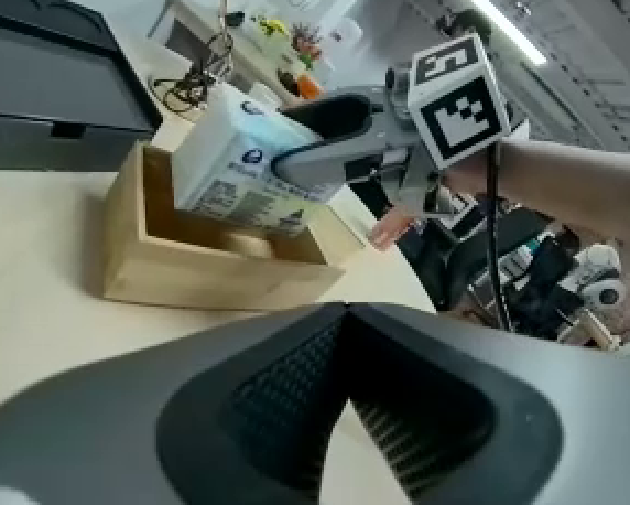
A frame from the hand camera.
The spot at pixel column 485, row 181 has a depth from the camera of 26.4 centimetres.
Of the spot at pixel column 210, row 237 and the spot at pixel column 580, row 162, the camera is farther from the spot at pixel column 210, row 237.
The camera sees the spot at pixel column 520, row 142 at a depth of 24.5 centimetres.
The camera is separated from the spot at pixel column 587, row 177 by 22.5 centimetres.
